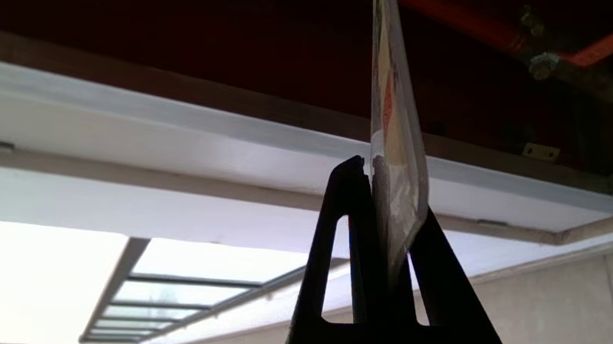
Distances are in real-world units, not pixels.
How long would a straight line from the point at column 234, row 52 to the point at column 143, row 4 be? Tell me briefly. 6.2 cm or so.
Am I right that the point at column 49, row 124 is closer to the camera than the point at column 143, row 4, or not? No
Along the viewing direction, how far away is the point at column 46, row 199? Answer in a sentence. The point at column 46, row 199 sits about 105.6 cm away.
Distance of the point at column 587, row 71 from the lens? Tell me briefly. Depth: 39.6 cm.
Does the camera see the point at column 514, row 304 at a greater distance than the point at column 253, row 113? Yes
